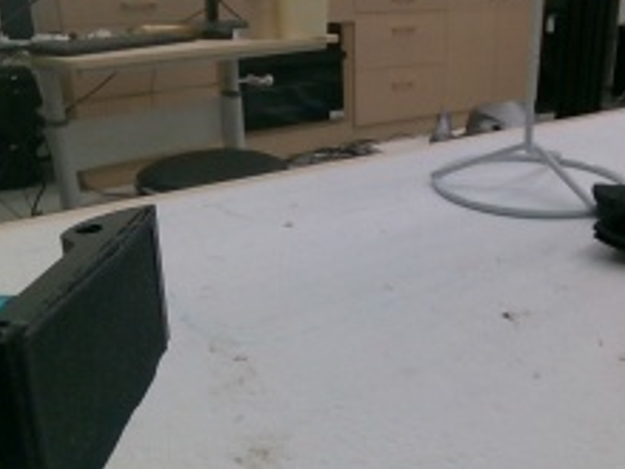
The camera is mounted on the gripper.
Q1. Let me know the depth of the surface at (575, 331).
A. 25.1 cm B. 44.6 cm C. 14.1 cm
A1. A

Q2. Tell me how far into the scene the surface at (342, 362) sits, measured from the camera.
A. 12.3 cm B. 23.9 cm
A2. B

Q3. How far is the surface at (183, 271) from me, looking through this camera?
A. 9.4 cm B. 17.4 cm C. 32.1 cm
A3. C

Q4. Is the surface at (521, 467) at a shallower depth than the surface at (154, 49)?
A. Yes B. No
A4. A

